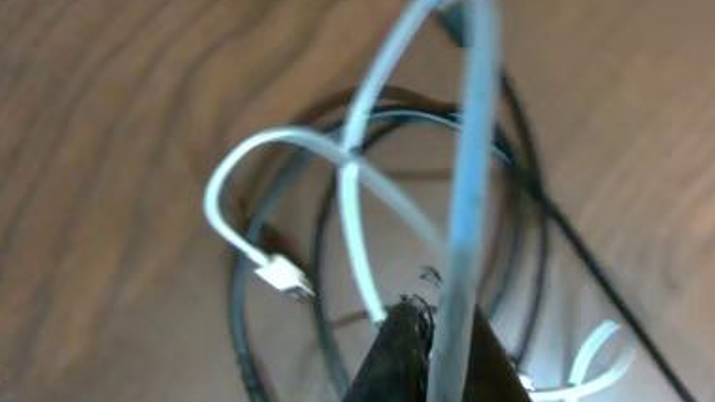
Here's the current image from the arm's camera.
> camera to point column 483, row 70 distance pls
25.1cm
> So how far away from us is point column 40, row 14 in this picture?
24.2cm
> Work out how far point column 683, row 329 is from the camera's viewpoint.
27.3cm
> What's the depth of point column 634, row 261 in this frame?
26.7cm
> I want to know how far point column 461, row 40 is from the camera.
25.2cm
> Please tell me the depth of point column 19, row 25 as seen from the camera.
24.2cm
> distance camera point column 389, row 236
26.0cm
